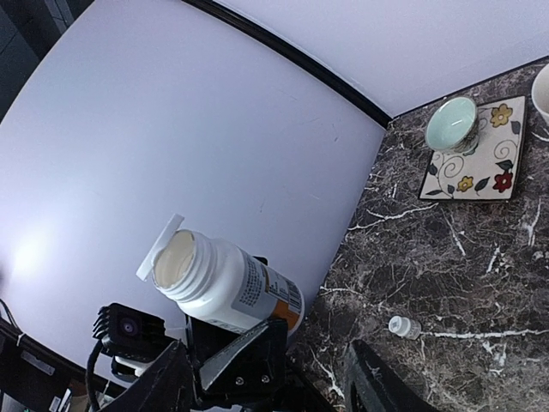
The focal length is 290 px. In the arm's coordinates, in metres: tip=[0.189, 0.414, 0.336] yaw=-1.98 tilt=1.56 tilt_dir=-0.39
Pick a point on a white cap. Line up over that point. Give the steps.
White cap: pixel (147, 265)
Going straight down, the gripper lands at: (528, 407)
Gap right in the picture ≈ -0.038 m
Gap up in the picture ≈ 0.054 m
Picture right, in the arm's axes = (cos(yaw), sin(yaw)) = (cos(-1.98), sin(-1.98)) = (-0.398, -0.917)
Picture up, in the arm's axes = (-sin(yaw), cos(yaw)) = (0.917, -0.398)
Move = gap right · picture right + gap up · picture up = -0.038 · (-0.398, -0.917) + 0.054 · (0.917, -0.398) = (0.065, 0.013) m
New position = tip + move = (0.189, 0.414) + (0.065, 0.013) = (0.254, 0.427) m
Length of the move = √(0.065² + 0.013²) = 0.066 m
Lined up before moving (within 0.02 m)? 0.066 ≥ 0.02, so no
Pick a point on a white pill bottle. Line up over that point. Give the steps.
White pill bottle: pixel (218, 283)
Going straight down, the gripper lands at: (528, 407)
Gap right in the picture ≈ -0.024 m
Gap up in the picture ≈ 0.054 m
Picture right, in the arm's axes = (cos(yaw), sin(yaw)) = (cos(-1.98), sin(-1.98)) = (-0.398, -0.917)
Picture up, in the arm's axes = (-sin(yaw), cos(yaw)) = (0.917, -0.398)
Move = gap right · picture right + gap up · picture up = -0.024 · (-0.398, -0.917) + 0.054 · (0.917, -0.398) = (0.059, 0.001) m
New position = tip + move = (0.189, 0.414) + (0.059, 0.001) = (0.248, 0.415) m
Length of the move = √(0.059² + 0.001²) = 0.059 m
Lined up before moving (within 0.02 m)? 0.059 ≥ 0.02, so no
